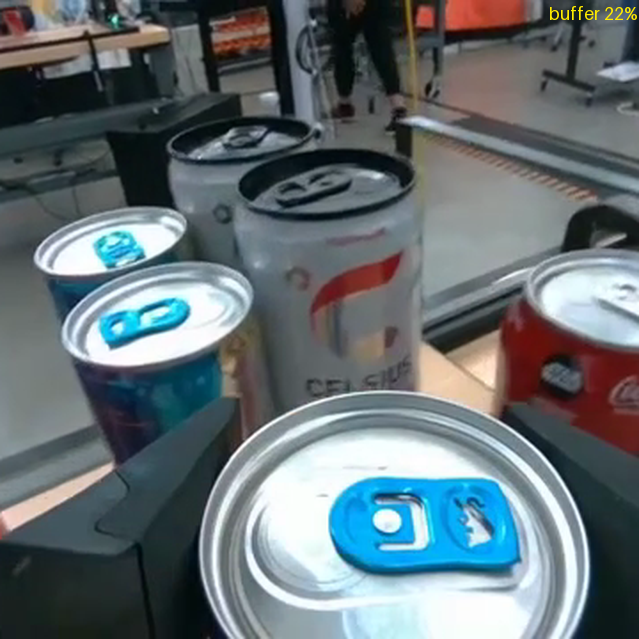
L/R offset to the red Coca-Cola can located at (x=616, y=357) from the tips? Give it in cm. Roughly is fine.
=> right: 7
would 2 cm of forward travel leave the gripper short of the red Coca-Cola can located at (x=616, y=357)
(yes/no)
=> yes
